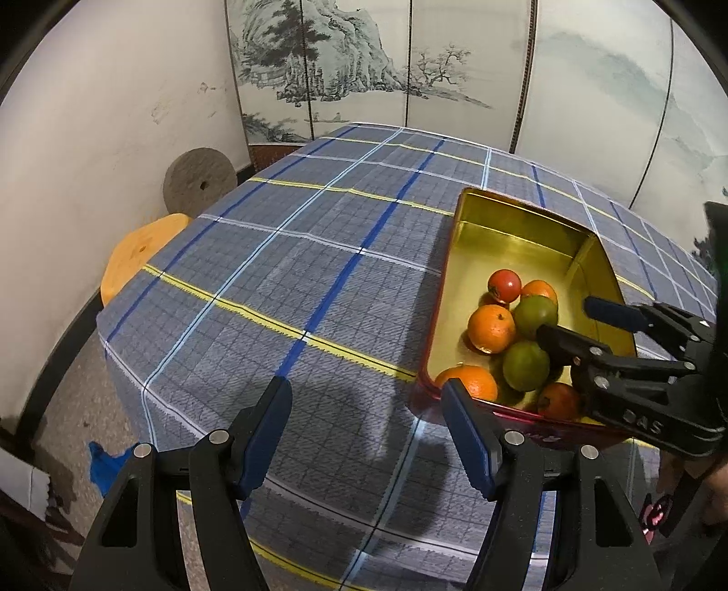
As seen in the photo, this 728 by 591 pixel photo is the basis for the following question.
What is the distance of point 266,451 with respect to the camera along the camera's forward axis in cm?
8.0

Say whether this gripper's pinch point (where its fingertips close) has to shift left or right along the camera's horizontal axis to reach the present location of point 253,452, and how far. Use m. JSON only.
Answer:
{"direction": "left", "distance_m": 0.033}

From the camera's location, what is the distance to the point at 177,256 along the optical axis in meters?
0.28

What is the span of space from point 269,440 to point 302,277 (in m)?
0.19

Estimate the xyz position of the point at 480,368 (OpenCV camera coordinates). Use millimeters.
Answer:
(71, 37, 158)

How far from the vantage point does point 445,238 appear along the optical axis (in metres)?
0.29

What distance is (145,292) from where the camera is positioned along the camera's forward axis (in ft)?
0.82

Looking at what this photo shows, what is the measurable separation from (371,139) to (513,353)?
510 millimetres

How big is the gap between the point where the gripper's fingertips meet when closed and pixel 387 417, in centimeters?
6.2

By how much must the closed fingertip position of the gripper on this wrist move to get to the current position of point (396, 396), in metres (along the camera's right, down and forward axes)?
(0.022, 0.027, 0.055)

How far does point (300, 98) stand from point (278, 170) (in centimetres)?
105.9

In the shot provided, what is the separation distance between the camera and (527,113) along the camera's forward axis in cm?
61.1

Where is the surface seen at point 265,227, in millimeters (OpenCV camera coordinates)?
(-118, -95, 308)

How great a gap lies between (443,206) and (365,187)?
111 mm

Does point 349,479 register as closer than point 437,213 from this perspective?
Yes

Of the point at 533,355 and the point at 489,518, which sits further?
the point at 533,355

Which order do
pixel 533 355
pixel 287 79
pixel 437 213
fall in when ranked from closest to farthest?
pixel 533 355 < pixel 437 213 < pixel 287 79

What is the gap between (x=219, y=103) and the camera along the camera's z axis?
1124 millimetres

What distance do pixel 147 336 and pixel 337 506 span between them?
23.0cm

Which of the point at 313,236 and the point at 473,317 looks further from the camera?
the point at 313,236

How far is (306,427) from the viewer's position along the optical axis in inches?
6.70

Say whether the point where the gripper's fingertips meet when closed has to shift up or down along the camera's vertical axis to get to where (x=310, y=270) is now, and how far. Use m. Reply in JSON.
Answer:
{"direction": "up", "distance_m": 0.071}

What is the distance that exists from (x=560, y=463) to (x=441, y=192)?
0.36 meters

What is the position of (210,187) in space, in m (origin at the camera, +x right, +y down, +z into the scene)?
(-0.856, -0.667, 1.283)

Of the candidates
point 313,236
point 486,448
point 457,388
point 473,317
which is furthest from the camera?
point 313,236

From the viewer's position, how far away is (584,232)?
24.2cm

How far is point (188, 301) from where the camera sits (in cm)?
24.0
